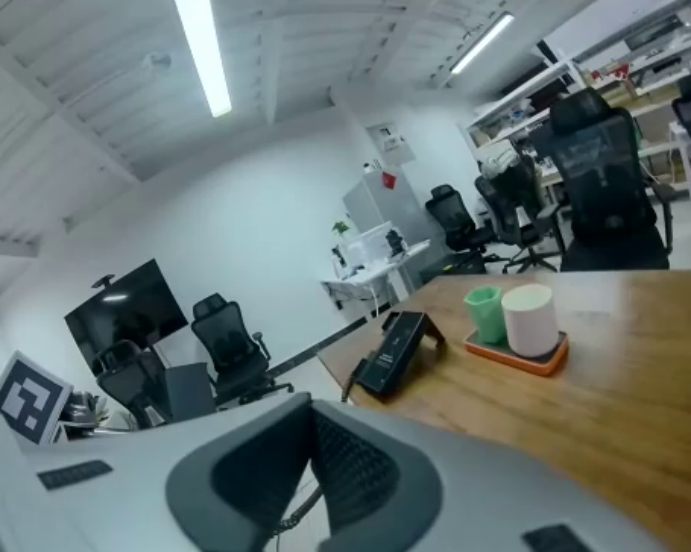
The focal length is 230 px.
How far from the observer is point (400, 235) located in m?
1.57

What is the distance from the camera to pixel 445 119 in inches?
118.64

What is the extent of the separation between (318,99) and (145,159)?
2.20 m

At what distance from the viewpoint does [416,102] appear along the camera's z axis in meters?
2.84

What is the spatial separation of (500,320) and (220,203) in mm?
2492

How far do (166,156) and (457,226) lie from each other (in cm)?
333.5

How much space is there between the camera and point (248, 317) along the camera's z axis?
86.84 inches

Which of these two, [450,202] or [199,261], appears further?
[450,202]

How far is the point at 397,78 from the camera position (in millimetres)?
2701

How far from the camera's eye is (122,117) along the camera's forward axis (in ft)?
3.72

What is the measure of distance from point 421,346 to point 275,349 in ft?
6.83

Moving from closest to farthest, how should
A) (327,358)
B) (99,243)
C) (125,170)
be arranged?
1. (327,358)
2. (125,170)
3. (99,243)

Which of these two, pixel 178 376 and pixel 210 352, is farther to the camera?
pixel 210 352

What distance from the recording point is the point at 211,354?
1.81 metres

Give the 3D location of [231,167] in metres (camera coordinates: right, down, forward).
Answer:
(-1.203, -1.201, 2.159)

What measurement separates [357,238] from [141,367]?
176.9cm

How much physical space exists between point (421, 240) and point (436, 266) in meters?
0.44

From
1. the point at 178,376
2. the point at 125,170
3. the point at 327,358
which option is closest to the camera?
the point at 178,376

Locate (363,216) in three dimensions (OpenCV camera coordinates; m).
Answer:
(0.192, -0.609, 2.305)

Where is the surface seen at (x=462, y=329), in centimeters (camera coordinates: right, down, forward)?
(26.8, 12.0, 49.5)

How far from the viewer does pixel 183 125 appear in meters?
1.68

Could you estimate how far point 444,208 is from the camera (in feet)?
8.25

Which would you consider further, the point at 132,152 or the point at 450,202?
the point at 450,202
